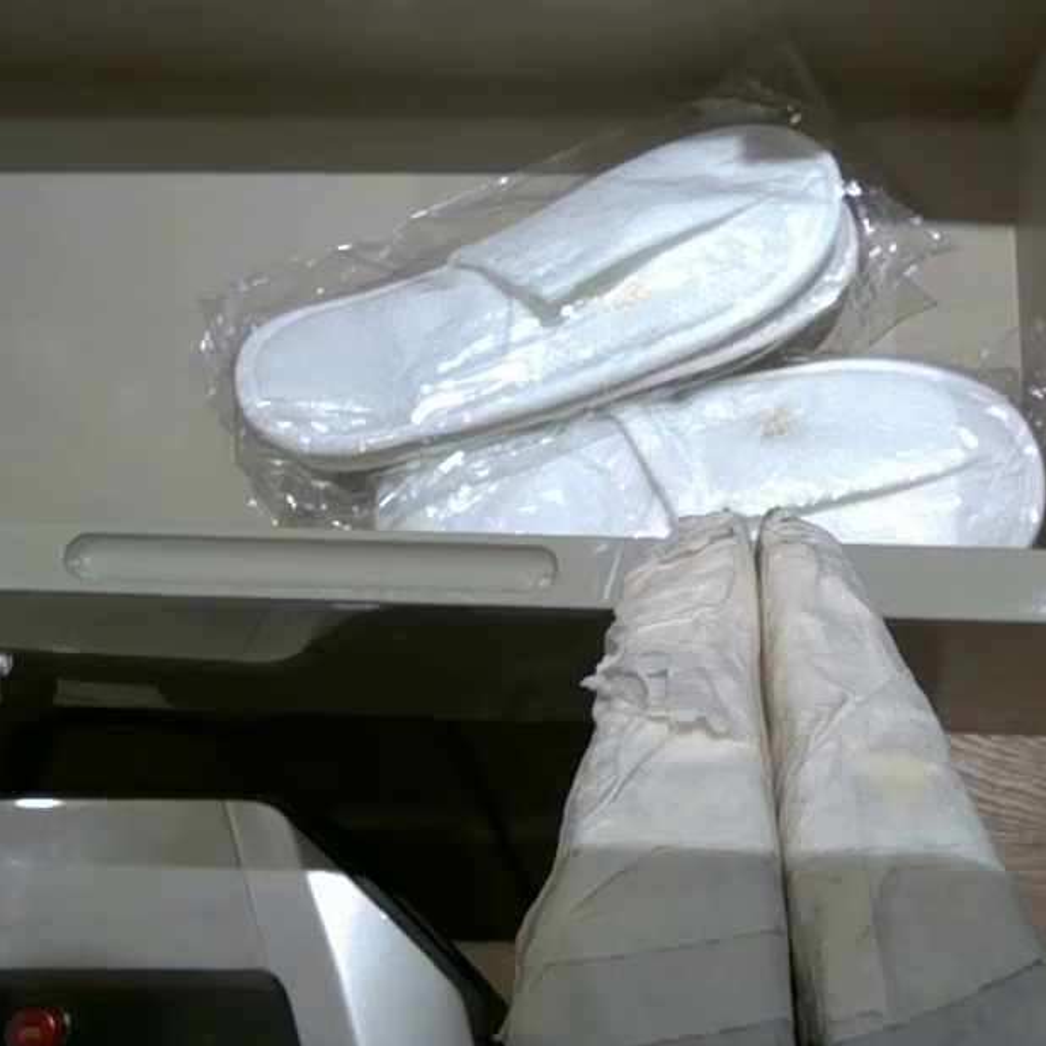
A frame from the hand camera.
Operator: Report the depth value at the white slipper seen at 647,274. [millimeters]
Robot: 457
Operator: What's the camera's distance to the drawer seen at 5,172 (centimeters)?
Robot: 52.5
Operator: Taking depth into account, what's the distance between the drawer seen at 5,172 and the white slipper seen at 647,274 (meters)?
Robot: 0.326
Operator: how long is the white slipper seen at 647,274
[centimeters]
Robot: 26.2
